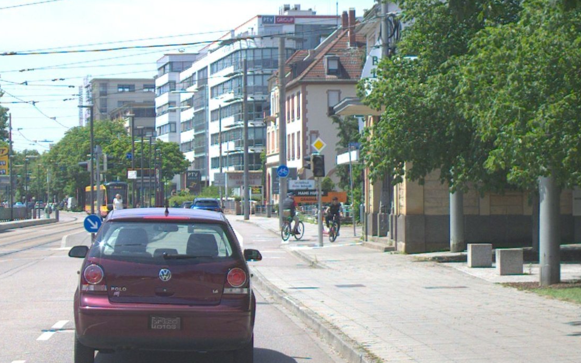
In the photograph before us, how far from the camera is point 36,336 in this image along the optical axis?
2067 cm

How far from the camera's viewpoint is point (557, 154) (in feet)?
98.3

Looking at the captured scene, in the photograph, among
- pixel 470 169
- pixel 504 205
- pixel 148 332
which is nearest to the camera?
pixel 148 332

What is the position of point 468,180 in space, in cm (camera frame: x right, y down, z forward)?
(411, -1, 4202)

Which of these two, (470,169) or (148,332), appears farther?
(470,169)

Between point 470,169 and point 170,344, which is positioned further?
point 470,169

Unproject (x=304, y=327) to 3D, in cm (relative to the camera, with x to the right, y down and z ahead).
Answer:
(18, 185, 2296)

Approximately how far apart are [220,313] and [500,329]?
591cm

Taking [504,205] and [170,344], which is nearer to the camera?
[170,344]

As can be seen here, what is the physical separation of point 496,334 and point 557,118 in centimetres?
991

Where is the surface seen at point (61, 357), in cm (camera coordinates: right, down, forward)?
(-224, 171, 1760)

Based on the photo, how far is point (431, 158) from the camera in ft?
142

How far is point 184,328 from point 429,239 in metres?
34.1

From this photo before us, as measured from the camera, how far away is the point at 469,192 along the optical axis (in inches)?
1618

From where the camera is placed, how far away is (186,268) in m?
15.3

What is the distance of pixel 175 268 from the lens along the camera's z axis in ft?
50.5

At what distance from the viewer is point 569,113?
29.0 m

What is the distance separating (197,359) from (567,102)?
17649 mm

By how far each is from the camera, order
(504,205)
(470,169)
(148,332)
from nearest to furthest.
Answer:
(148,332), (470,169), (504,205)

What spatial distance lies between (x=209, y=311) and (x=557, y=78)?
51.1ft

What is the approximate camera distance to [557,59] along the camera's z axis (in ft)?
94.2

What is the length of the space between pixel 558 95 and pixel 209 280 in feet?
49.7

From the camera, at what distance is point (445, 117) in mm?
42292
